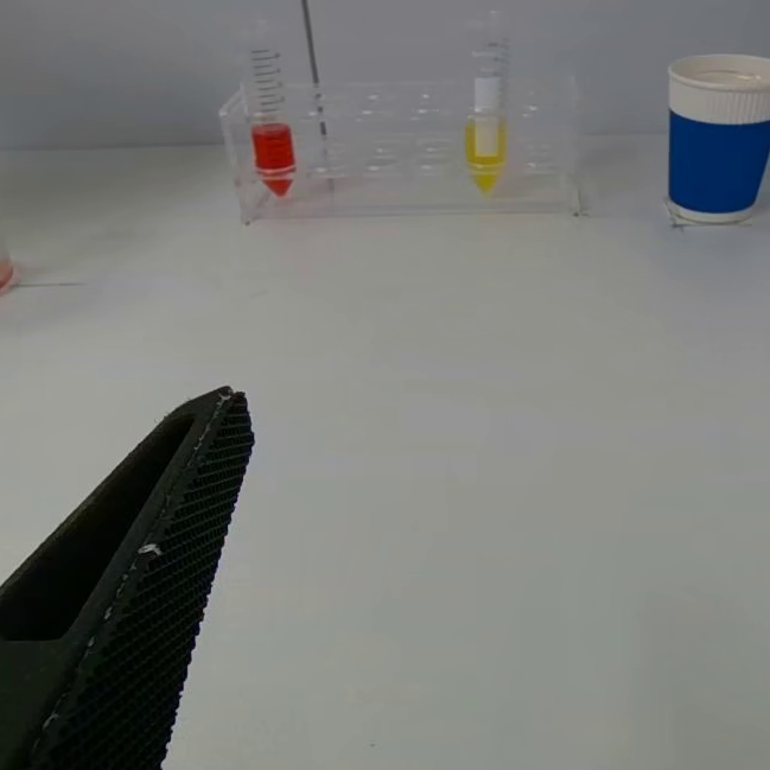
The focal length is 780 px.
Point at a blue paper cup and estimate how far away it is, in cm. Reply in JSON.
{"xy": [727, 93], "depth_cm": 45.5}
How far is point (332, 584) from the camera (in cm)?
28.0
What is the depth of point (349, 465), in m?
0.332
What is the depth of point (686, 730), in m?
0.232
